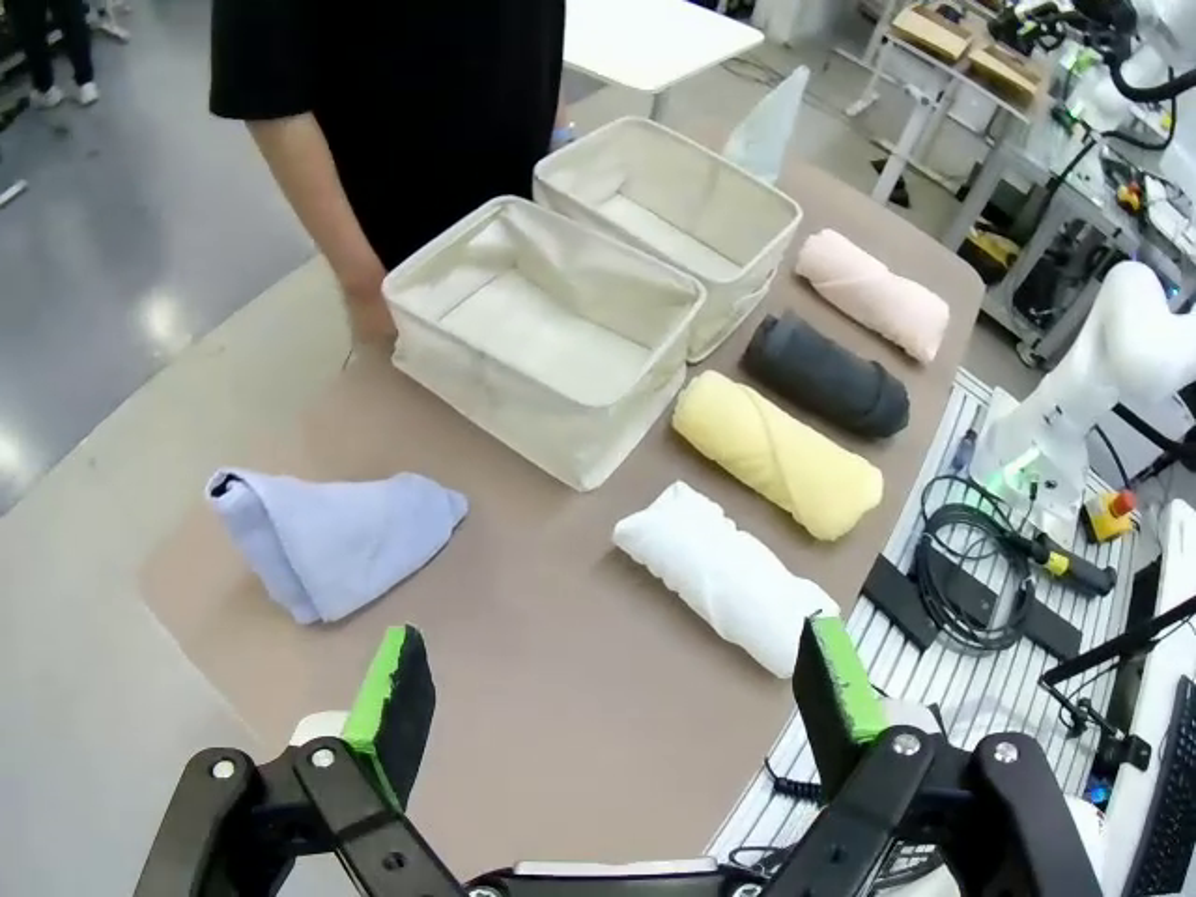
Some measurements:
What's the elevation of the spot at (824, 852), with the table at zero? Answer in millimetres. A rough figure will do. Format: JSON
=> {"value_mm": 525}
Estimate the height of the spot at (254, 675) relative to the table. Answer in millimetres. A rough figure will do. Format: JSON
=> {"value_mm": 0}
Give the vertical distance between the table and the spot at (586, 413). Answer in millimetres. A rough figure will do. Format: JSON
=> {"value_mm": 127}
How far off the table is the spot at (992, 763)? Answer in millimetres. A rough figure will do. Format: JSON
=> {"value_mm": 522}
